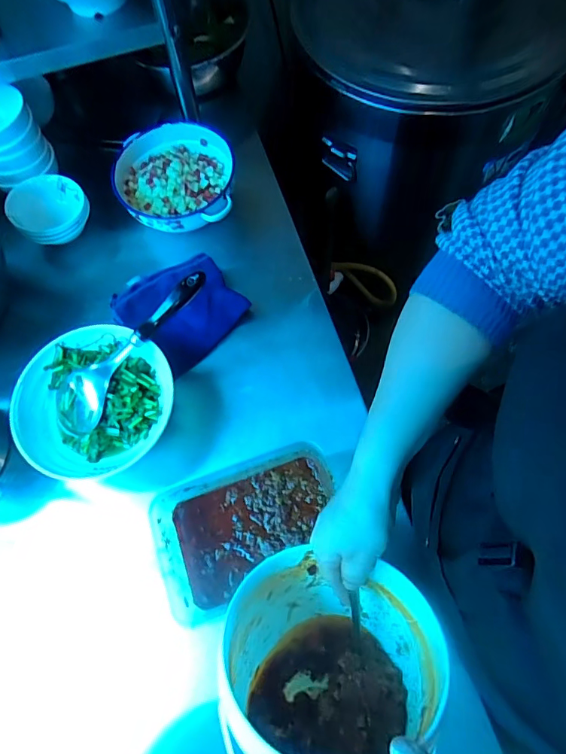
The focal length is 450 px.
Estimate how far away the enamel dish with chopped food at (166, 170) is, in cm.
71.7
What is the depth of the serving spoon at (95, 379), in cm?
56.2
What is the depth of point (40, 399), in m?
0.54
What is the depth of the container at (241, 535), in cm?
52.5
